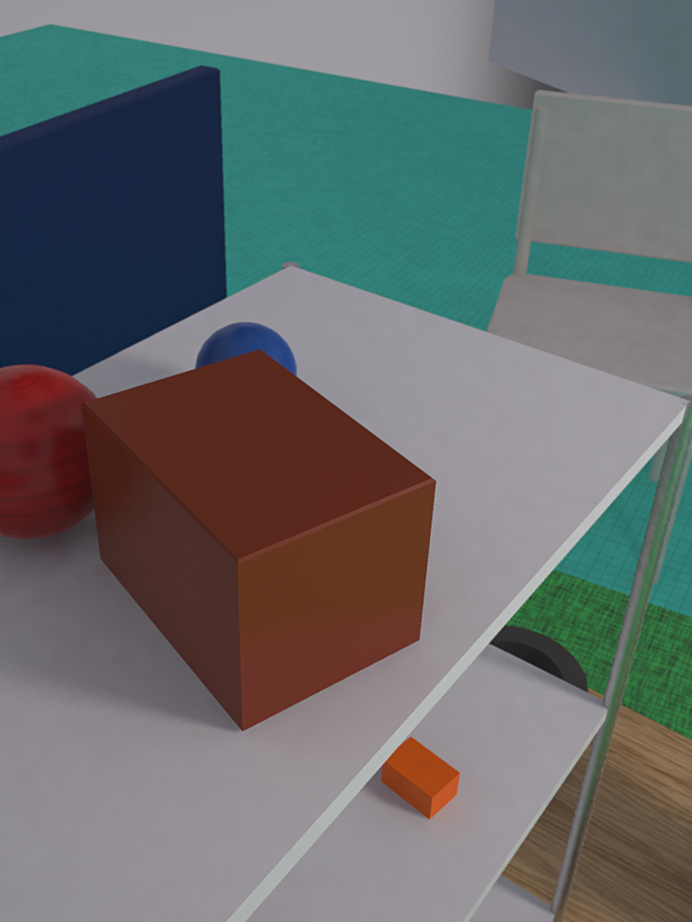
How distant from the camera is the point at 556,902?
64.0 centimetres

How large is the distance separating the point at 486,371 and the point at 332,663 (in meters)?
0.199

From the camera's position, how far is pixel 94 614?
0.320m

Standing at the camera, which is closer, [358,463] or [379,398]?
[358,463]

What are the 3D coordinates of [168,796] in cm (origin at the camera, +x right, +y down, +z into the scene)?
(-4.5, 8.6, 26.6)

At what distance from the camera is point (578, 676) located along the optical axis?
0.760 metres

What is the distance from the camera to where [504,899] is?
654mm

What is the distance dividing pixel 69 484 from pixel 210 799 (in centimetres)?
11.0

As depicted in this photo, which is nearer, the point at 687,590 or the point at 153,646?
the point at 153,646

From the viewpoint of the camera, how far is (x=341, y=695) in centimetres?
29.7

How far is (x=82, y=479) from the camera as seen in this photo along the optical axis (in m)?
0.325

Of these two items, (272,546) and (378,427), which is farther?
(378,427)

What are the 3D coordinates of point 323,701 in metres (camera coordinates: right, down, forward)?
(-0.006, 0.068, 0.294)

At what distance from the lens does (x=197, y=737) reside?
282 millimetres

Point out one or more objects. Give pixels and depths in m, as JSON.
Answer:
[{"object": "ball", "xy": [42, 452], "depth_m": 0.316}]

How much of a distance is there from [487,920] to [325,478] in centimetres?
46.6

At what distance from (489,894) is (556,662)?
0.181 metres

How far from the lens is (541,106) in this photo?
6.792 feet
